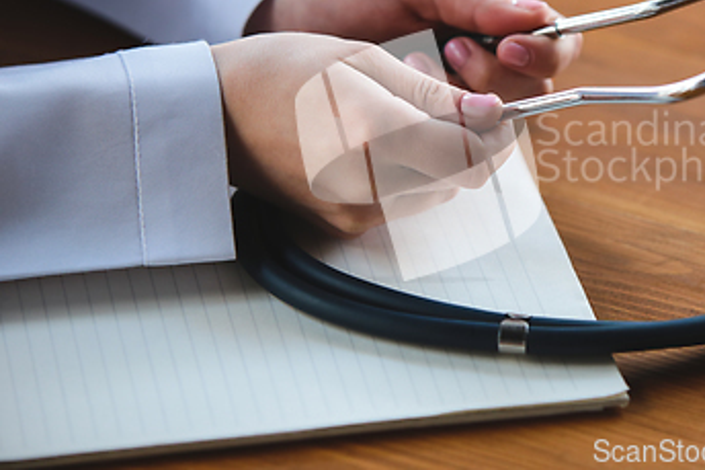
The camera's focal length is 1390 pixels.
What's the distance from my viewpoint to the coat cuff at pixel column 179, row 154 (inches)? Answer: Approx. 27.5 inches.
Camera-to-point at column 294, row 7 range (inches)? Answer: Approx. 33.7 inches.
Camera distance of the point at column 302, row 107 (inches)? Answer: Approx. 27.6 inches.
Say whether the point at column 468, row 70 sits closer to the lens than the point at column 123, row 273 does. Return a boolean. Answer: False
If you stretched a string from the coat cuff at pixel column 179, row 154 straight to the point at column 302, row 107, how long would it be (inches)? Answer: Approx. 2.6 inches.
